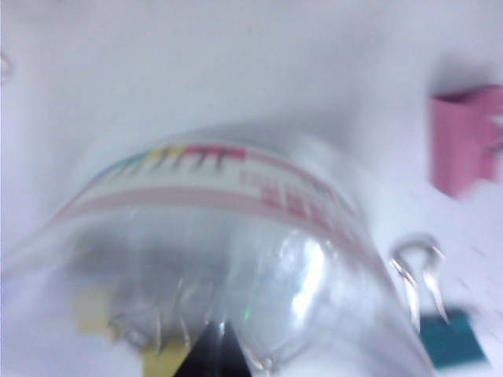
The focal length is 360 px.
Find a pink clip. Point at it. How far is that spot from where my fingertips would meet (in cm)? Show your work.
Where the fingertips would meet: pixel (222, 326), depth ≈ 9.6 cm
Pink clip: pixel (467, 135), depth ≈ 8.7 cm
Ahead = object depth - fingertip depth = 8.7 - 9.6 = -0.9 cm
Right of the fingertips ≈ 6.0 cm
Down from the fingertips ≈ -5.0 cm
Distance = √(ahead² + right² + down²) = √((-0.9)² + 6.0² + (-5.0)²) = 7.9 cm
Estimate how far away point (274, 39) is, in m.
0.09
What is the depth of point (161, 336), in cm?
12.8
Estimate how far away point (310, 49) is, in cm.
8.8
